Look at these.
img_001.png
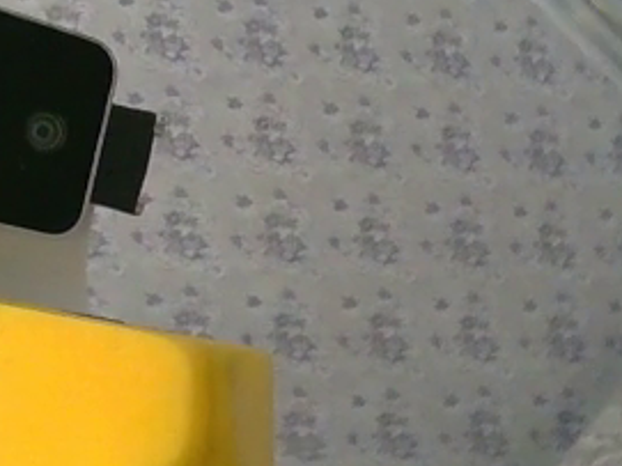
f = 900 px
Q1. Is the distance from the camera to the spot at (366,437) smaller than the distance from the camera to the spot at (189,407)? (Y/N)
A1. N

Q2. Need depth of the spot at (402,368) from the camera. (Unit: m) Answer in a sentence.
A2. The distance between the lens and the spot at (402,368) is 0.793 meters.

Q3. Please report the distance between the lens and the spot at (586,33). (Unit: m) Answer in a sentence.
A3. Along the camera's viewing axis, the spot at (586,33) is 0.851 meters out.

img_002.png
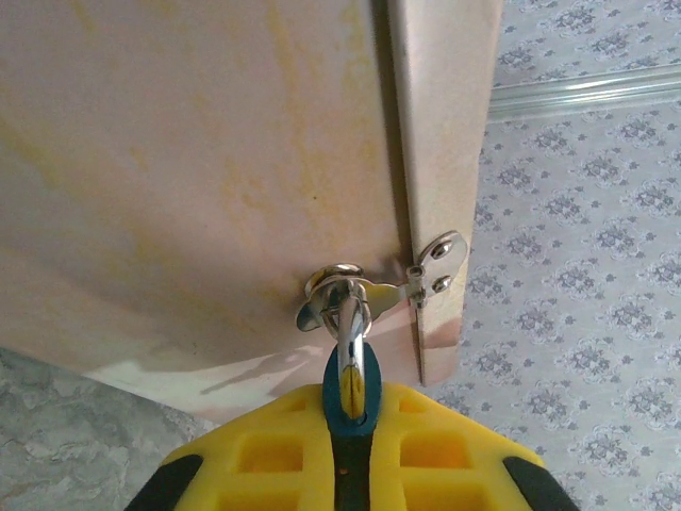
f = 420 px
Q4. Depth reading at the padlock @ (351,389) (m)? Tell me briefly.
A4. The camera is separated from the padlock @ (351,389) by 0.075 meters.

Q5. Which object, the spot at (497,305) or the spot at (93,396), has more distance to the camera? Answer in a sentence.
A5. Looking at the spot at (497,305) and the spot at (93,396), the one further back is the spot at (497,305).

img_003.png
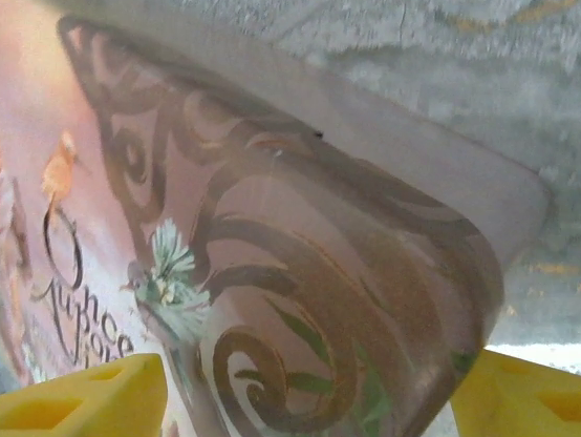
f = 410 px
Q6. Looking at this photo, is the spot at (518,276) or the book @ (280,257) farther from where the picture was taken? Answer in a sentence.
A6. When the spot at (518,276) and the book @ (280,257) are compared by camera distance, the farther is the spot at (518,276).

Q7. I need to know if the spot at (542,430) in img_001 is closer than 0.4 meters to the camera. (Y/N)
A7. N

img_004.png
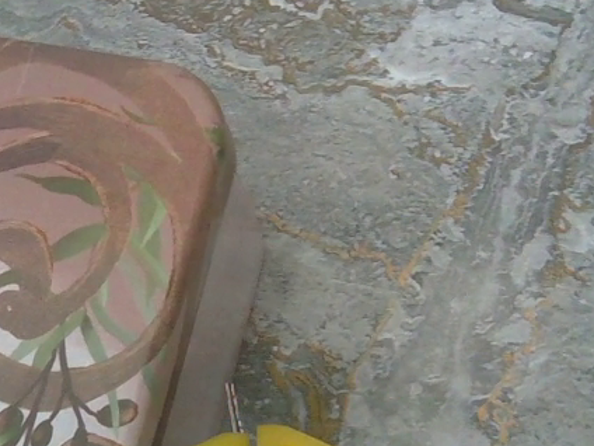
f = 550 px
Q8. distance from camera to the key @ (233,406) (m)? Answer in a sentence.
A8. The key @ (233,406) has a depth from the camera of 0.157 meters.

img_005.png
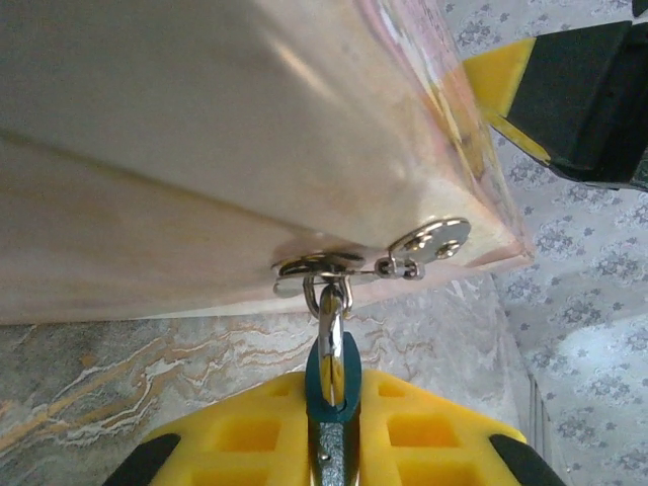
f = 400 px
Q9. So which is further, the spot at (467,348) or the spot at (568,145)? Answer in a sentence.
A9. Out of the spot at (467,348) and the spot at (568,145), the one further from the camera is the spot at (467,348).

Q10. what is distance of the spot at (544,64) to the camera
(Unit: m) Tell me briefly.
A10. The spot at (544,64) is at a depth of 0.162 meters.

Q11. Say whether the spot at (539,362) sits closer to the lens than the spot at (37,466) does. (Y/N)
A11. N

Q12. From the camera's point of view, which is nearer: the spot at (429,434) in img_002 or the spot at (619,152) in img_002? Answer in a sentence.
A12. Of the spot at (619,152) in img_002 and the spot at (429,434) in img_002, the one nearer the lens is the spot at (429,434) in img_002.

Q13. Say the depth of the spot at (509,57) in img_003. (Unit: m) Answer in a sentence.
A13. The distance between the lens and the spot at (509,57) in img_003 is 0.112 meters.

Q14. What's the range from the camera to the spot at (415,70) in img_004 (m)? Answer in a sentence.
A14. Seen from the camera, the spot at (415,70) in img_004 lies at a depth of 0.185 meters.

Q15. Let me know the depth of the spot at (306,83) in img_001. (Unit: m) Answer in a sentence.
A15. From the lens, the spot at (306,83) in img_001 is about 0.788 meters away.

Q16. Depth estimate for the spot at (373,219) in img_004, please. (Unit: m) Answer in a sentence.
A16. The spot at (373,219) in img_004 is at a depth of 0.172 meters.

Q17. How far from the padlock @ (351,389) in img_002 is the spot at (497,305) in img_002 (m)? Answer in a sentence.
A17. The direct distance between the spot at (497,305) in img_002 and the padlock @ (351,389) in img_002 works out to 0.596 meters.

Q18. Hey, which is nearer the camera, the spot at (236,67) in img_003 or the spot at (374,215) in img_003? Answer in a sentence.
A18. Of the spot at (236,67) in img_003 and the spot at (374,215) in img_003, the one in front from the camera's view is the spot at (374,215) in img_003.

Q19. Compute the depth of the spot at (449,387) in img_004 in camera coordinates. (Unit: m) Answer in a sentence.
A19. By my estimate, the spot at (449,387) in img_004 is 0.157 meters from the camera.

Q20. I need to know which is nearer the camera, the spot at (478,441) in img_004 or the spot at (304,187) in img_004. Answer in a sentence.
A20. Of the spot at (478,441) in img_004 and the spot at (304,187) in img_004, the lower depth value goes to the spot at (478,441) in img_004.

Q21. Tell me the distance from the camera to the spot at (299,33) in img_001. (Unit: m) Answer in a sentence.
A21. Relative to the camera, the spot at (299,33) in img_001 sits at a depth of 0.789 meters.

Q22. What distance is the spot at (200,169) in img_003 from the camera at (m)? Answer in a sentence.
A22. The spot at (200,169) in img_003 is at a depth of 0.097 meters.

